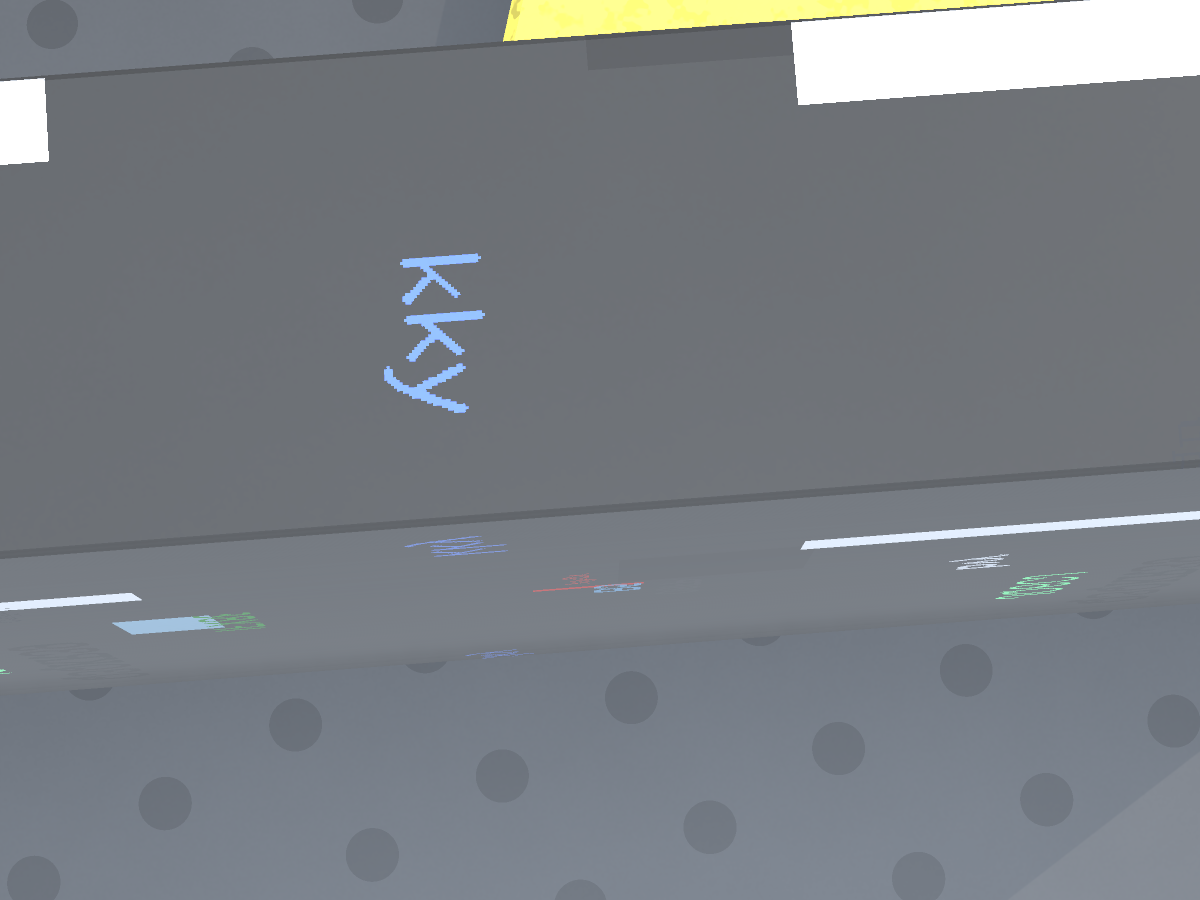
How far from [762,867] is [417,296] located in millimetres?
208

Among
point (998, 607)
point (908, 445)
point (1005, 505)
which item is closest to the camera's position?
point (908, 445)

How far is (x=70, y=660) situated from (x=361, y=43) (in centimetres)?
13.4

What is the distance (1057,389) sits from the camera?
1.118 feet

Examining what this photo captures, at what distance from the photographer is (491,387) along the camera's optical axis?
0.341 meters

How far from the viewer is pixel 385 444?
0.340 meters

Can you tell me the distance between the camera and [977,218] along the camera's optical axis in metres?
0.344

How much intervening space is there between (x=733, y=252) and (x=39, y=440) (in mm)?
80

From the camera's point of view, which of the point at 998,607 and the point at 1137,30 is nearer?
the point at 1137,30

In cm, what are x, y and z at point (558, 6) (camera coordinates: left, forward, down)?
(0.7, 52.1, -7.5)

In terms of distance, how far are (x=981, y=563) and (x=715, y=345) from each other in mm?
101

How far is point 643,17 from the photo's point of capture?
521 mm

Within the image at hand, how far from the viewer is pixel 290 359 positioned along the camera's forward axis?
0.341m

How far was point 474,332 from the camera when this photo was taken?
34.2 centimetres

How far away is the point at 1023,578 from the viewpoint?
1.502 feet

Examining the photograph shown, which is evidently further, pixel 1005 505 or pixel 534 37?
pixel 534 37

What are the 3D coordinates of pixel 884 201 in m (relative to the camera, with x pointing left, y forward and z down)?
(-0.032, 0.344, -0.028)

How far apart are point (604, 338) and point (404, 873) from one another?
20.4 cm

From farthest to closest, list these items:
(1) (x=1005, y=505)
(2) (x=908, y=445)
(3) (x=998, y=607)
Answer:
(3) (x=998, y=607) → (1) (x=1005, y=505) → (2) (x=908, y=445)

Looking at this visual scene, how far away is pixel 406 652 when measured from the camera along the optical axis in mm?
504

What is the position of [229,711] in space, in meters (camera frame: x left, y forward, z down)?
(0.064, 0.529, 0.045)

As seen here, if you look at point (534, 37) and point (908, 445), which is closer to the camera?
point (908, 445)

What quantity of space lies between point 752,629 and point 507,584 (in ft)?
0.364
